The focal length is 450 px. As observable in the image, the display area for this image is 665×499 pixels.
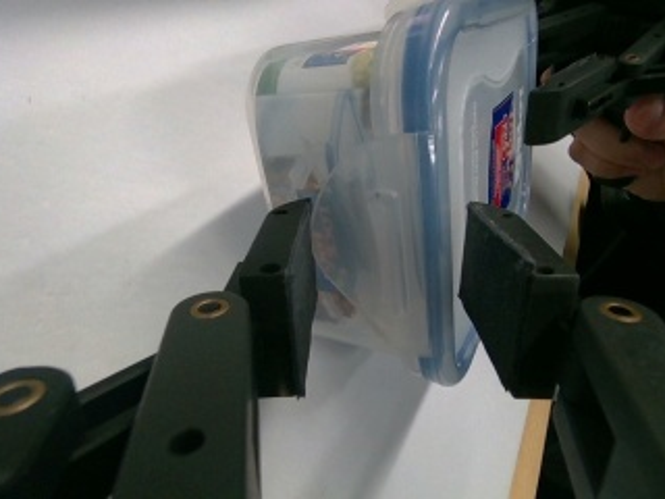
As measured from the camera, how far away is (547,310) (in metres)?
0.076

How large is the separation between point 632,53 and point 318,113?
5.72 inches

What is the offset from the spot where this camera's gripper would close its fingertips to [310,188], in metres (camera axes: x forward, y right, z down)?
(0.008, -0.022, -0.018)

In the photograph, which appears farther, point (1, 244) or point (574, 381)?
point (1, 244)

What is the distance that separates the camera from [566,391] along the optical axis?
0.075 meters

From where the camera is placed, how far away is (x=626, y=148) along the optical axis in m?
0.232

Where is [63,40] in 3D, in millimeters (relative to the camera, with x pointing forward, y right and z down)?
(144, -83, -65)

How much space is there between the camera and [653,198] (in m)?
0.265

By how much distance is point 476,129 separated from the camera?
0.124 meters

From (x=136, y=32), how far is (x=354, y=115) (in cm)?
10.8

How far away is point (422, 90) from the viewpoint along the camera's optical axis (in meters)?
0.090

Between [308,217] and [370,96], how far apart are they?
3.2cm

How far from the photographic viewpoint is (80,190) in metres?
0.123

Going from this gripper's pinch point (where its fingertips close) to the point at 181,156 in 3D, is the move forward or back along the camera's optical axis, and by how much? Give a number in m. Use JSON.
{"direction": "forward", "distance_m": 0.038}

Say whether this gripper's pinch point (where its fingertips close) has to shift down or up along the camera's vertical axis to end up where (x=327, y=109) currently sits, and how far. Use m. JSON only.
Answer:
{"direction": "up", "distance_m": 0.035}

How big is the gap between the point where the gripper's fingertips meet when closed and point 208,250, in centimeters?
5.9

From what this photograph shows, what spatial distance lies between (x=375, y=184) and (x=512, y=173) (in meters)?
0.085

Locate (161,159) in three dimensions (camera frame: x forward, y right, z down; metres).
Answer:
(0.143, -0.053, -0.028)

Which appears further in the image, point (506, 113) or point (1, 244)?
point (506, 113)

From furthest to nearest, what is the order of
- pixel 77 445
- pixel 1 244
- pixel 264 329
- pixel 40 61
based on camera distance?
pixel 40 61 > pixel 1 244 > pixel 264 329 > pixel 77 445

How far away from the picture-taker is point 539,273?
0.075 meters

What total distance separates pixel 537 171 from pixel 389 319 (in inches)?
10.52

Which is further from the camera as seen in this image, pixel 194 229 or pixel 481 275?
pixel 194 229

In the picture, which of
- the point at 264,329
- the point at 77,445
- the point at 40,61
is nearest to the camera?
the point at 77,445

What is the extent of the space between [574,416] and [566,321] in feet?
0.051

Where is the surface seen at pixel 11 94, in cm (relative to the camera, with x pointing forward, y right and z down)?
(12.6, -8.6, -4.2)

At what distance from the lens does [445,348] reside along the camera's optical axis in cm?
11.1
